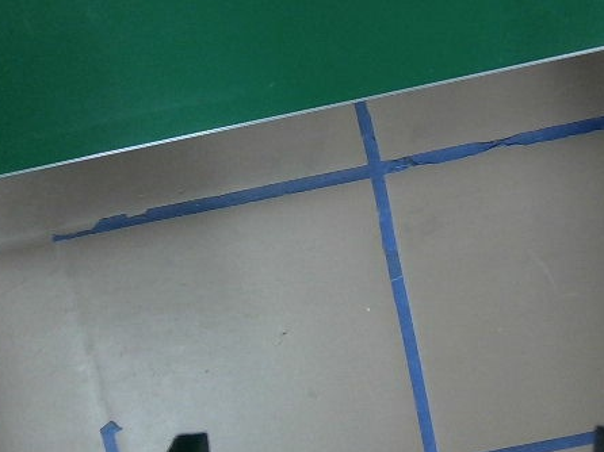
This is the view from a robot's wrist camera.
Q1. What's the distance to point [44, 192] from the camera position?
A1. 49 centimeters

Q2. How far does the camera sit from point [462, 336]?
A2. 48 centimeters

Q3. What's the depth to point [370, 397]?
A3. 49 centimeters

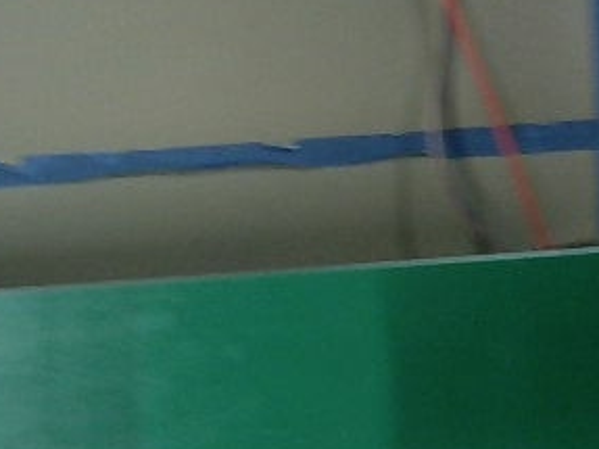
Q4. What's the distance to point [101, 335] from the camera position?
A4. 25 centimeters

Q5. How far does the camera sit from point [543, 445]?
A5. 25 centimeters

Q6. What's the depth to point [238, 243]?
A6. 32 centimeters

